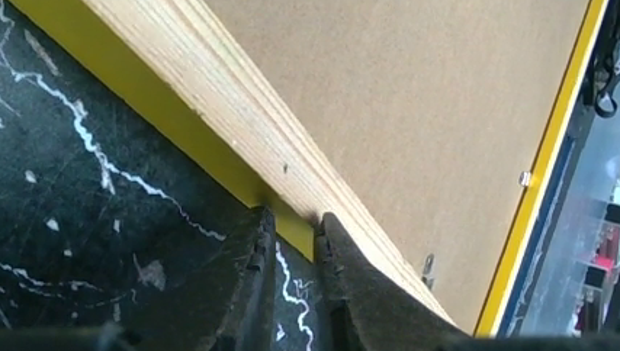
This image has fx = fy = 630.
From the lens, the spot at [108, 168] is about 11.6 centimetres away.
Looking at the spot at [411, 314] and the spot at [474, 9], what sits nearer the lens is the spot at [411, 314].
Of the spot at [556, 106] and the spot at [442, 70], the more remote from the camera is the spot at [556, 106].
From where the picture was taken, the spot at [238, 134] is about 11.7 centimetres away.
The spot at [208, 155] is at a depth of 12.7 centimetres.
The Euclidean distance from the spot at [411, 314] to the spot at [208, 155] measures 5.8 centimetres.
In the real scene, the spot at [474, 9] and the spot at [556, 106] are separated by 18.3 centimetres, point to point.
